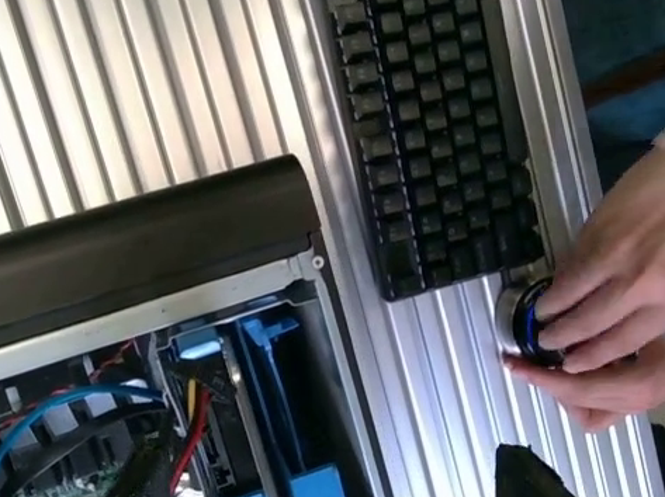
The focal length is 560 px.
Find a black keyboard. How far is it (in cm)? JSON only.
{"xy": [425, 87], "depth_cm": 36.7}
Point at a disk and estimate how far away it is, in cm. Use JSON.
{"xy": [511, 317], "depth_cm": 41.3}
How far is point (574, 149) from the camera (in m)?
0.43
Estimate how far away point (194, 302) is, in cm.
20.7
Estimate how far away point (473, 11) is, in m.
0.37
